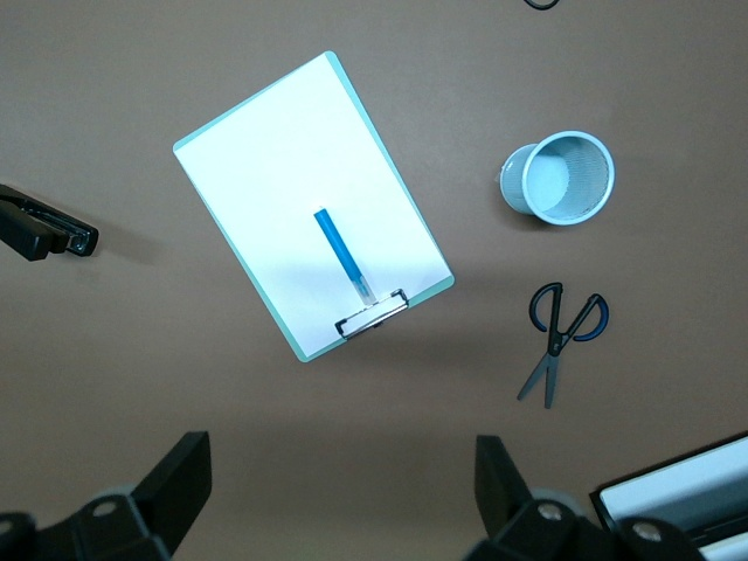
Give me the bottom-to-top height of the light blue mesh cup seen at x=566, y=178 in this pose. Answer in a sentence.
It's 98 millimetres tall.
